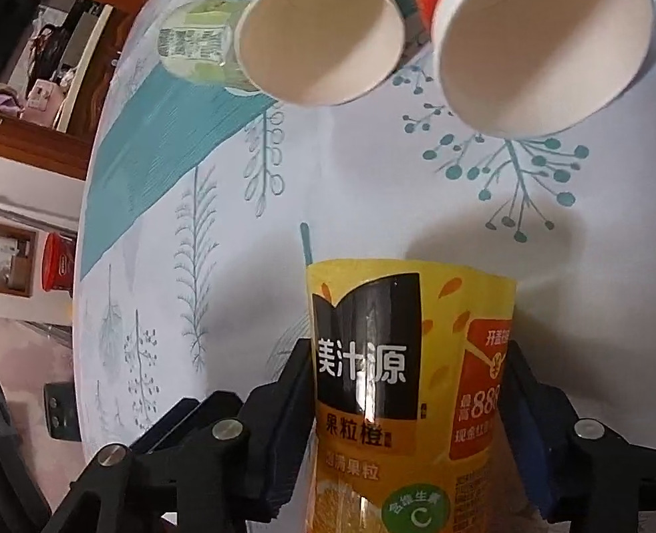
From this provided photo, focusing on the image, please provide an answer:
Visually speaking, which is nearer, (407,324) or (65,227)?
(407,324)

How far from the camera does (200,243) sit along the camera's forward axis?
0.320 m

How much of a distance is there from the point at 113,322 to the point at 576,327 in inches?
19.35

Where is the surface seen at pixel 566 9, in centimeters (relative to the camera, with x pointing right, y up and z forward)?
(8.2, 9.4, 10.8)

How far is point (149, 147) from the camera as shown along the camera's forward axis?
462mm

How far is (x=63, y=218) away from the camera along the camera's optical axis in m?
1.737

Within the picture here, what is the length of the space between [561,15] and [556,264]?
0.317ft

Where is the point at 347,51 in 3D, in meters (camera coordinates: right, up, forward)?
(0.007, 0.122, 0.210)

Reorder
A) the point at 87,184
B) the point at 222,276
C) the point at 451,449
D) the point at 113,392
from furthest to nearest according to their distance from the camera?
the point at 87,184
the point at 113,392
the point at 222,276
the point at 451,449

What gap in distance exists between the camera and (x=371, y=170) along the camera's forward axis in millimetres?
210

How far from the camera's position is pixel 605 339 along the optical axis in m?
0.122

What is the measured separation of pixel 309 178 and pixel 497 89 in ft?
0.432

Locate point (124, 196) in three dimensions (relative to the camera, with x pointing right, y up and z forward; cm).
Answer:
(-27.7, 9.0, 49.8)

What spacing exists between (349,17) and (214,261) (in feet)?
0.633

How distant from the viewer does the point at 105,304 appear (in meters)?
0.494

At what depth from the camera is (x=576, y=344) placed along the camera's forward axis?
0.425 feet

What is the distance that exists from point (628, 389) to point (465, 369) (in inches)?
3.16

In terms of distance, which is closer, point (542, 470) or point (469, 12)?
point (542, 470)

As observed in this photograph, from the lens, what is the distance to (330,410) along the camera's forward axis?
0.322ft

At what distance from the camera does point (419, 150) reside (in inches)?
7.52

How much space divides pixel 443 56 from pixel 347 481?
4.88 inches

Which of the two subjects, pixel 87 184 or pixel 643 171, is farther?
pixel 87 184

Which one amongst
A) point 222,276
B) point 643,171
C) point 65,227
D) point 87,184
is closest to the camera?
point 643,171
